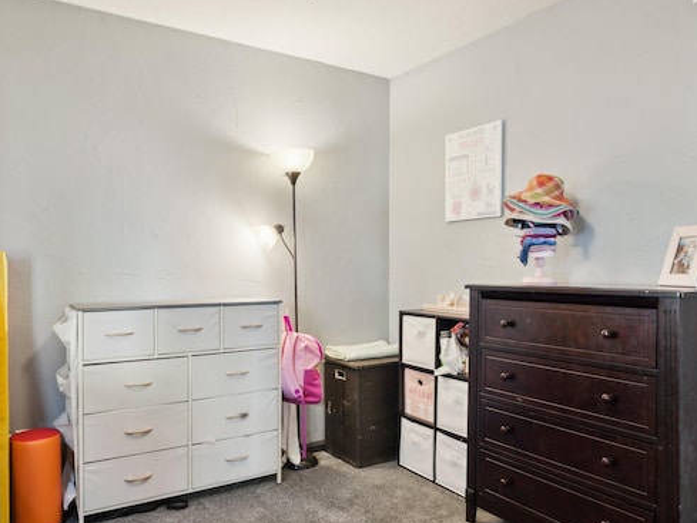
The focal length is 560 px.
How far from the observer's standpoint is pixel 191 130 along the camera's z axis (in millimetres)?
3034

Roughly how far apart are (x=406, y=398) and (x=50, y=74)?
98.0 inches

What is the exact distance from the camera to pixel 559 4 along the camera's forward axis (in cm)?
272

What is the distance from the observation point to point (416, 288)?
3.58 meters

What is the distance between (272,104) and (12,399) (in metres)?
2.08

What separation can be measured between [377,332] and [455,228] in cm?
93

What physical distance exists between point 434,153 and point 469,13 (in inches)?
33.3

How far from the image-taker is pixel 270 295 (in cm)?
331

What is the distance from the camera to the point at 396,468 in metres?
3.17

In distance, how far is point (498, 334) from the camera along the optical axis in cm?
240

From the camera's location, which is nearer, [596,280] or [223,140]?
[596,280]

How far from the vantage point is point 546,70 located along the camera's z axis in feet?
9.17

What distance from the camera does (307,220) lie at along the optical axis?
3.46m

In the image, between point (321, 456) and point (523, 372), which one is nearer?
point (523, 372)

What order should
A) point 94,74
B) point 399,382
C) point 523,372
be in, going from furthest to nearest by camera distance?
point 399,382
point 94,74
point 523,372

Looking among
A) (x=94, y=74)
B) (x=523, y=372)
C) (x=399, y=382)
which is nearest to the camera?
(x=523, y=372)

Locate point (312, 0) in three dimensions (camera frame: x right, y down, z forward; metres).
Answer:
(-0.17, -1.25, 2.65)

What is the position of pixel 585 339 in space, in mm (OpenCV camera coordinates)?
(851, 282, 2078)

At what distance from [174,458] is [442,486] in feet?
4.41

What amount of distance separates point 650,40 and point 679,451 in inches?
64.1

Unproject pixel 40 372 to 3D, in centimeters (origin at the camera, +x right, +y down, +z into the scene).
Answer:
(-147, 53, 261)

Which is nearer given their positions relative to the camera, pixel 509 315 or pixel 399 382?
pixel 509 315

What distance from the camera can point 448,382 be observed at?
2890 millimetres
